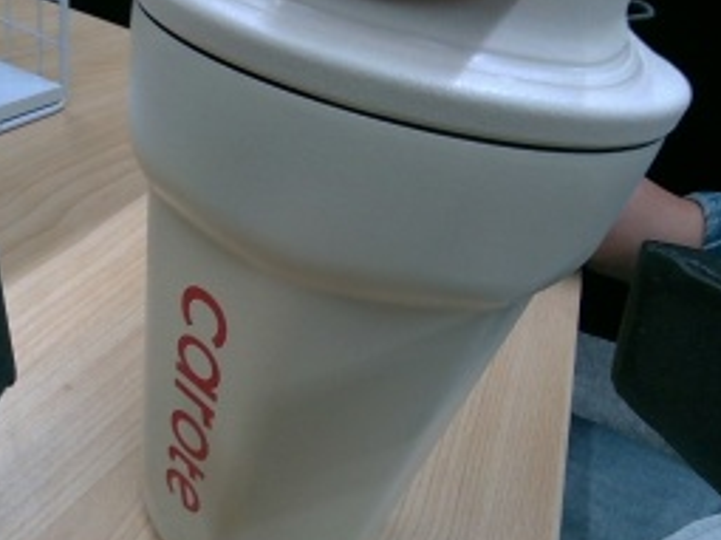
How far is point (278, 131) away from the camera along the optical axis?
0.254 feet

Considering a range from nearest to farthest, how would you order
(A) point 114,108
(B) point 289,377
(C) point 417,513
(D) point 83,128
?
(B) point 289,377, (C) point 417,513, (D) point 83,128, (A) point 114,108

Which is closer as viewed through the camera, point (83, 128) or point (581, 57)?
point (581, 57)

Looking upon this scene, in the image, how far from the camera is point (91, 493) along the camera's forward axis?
163 millimetres

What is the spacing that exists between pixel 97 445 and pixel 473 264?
0.463 feet

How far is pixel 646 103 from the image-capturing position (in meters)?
0.09

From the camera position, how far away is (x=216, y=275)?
9.8 cm

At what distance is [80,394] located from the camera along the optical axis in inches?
7.45

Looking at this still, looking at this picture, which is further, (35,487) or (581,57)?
(35,487)

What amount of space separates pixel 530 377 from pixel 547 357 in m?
0.02

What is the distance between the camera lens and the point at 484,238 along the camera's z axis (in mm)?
85

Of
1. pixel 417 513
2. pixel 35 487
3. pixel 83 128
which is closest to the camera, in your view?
pixel 35 487

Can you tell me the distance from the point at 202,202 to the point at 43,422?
0.13 metres

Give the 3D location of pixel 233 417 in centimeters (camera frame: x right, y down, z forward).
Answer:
(-2.4, 2.8, 11.4)

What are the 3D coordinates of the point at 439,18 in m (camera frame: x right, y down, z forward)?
(0.009, -0.031, 0.078)

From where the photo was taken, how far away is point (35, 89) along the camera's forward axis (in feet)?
1.07

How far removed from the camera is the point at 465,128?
0.249 ft

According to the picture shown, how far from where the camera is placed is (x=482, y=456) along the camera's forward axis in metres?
0.22

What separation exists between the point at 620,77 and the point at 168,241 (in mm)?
72

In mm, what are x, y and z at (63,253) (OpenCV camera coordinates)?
(-126, -7, 245)

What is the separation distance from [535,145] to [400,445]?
0.222 feet

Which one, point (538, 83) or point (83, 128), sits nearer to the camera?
point (538, 83)
